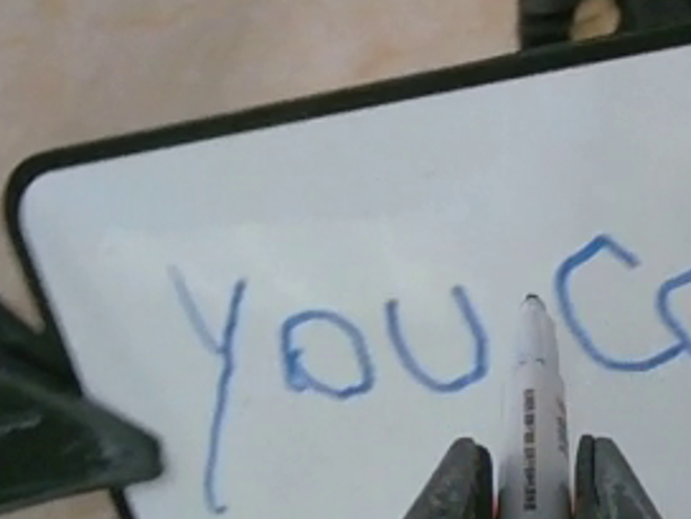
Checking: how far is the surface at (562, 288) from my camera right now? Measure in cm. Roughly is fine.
27 cm.
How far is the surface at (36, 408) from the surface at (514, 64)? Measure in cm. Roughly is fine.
17 cm.
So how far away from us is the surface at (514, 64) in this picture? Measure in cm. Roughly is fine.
25 cm.
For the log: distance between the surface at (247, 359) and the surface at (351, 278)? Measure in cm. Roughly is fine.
4 cm.
